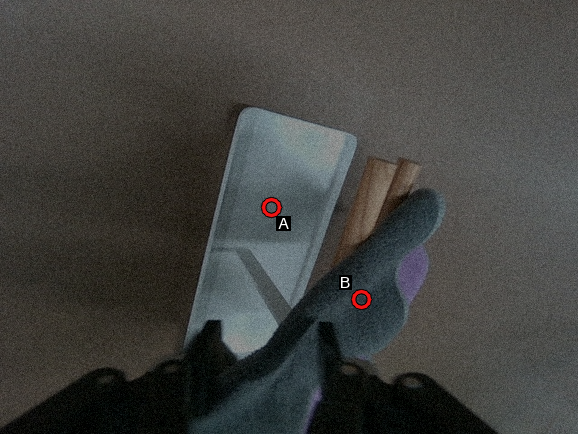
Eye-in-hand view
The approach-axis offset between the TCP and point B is 26 mm.
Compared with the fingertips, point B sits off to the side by 48 mm right.
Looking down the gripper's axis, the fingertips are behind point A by 141 mm.
